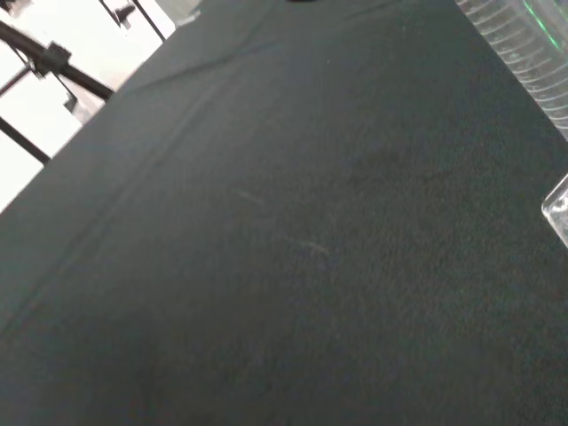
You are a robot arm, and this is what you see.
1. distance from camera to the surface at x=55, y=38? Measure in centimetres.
approximately 271.1 centimetres
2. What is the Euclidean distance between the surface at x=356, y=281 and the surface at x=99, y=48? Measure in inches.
approximately 116.6 inches
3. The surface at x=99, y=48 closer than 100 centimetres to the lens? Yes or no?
no
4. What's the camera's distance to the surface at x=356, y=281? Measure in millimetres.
approximately 253 millimetres
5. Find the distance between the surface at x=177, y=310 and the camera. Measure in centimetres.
approximately 31.2 centimetres
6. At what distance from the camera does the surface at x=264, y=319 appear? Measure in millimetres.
approximately 267 millimetres
